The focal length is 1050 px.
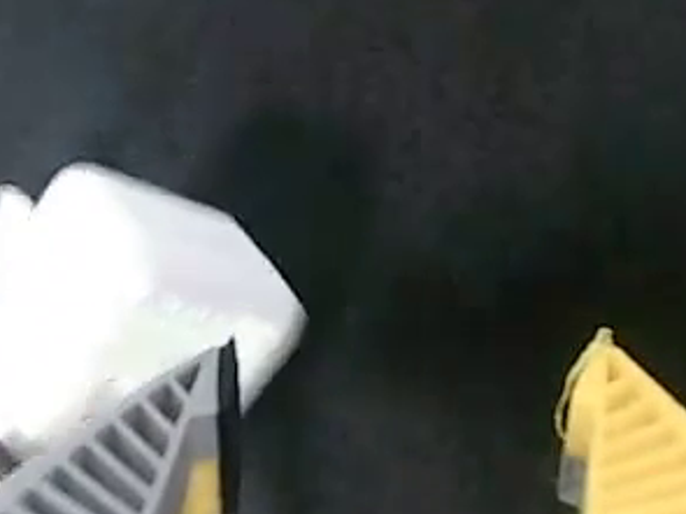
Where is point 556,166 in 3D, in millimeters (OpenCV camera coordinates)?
(29, -12, 144)

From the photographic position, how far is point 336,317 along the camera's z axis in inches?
6.08

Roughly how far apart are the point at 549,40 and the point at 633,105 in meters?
0.01

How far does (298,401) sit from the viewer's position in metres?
0.16

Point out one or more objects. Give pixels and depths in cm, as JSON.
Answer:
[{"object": "white two-prong plastic plug", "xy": [89, 305], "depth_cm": 13.8}]

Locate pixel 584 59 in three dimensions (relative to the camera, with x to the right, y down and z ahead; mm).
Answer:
(33, -27, 143)

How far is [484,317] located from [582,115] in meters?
0.03

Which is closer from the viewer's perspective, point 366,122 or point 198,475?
point 198,475

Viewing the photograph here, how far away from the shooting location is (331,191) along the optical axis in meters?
0.15

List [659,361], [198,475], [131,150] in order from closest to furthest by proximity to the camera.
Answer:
[198,475]
[659,361]
[131,150]

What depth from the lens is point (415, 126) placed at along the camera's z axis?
0.15m

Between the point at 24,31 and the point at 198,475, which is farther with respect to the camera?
the point at 24,31

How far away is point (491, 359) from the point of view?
14.7 centimetres

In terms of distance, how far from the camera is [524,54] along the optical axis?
0.476ft

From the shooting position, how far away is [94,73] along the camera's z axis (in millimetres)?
168

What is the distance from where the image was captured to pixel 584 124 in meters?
0.14

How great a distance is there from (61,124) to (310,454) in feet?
0.22
